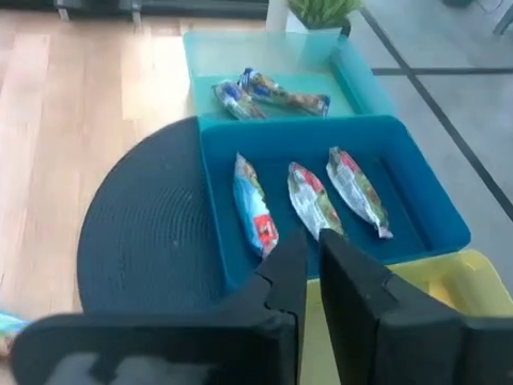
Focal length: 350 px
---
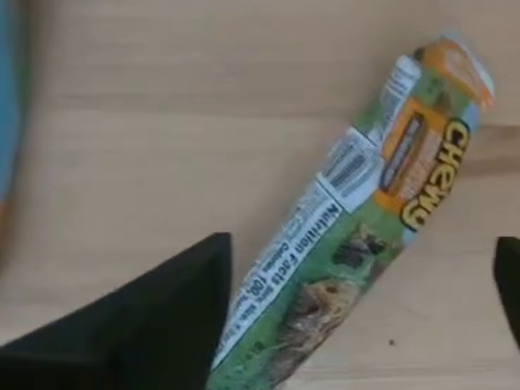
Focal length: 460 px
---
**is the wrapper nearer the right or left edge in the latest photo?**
Right.

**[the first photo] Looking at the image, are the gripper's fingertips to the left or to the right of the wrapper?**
Left.

